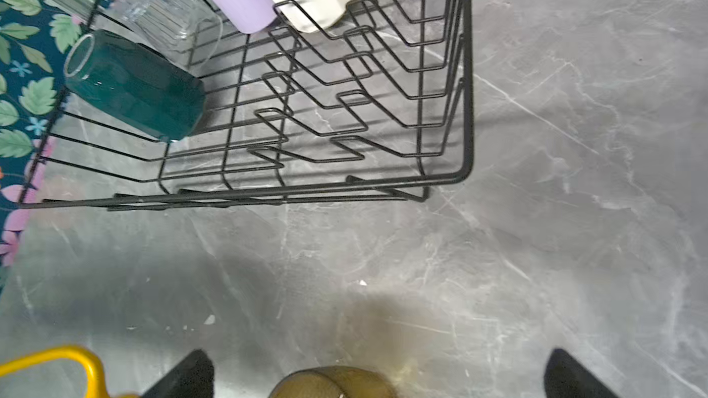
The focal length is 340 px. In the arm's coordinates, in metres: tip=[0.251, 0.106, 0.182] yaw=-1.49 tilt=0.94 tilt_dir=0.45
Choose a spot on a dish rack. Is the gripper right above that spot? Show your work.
Dish rack: at (340, 110)
Where the gripper would land: (478, 342)
Gap right in the picture ~ -0.113 m
Gap up in the picture ~ 0.200 m
Picture right, in the arm's axes = (cos(yaw), sin(yaw)) = (cos(-1.49), sin(-1.49)) = (0.081, -0.997)
Picture up, in the arm's axes = (-sin(yaw), cos(yaw)) = (0.997, 0.081)
Move = gap right * picture right + gap up * picture up = -0.113 * (0.081, -0.997) + 0.200 * (0.997, 0.081) = (0.190, 0.129) m
Goal = tip + move = (0.251, 0.106) + (0.190, 0.129) = (0.441, 0.235) m
Length of the move = sqrt(0.190**2 + 0.129**2) = 0.230 m
Lined up (within 0.02 m)? 0.230 >= 0.02, so no
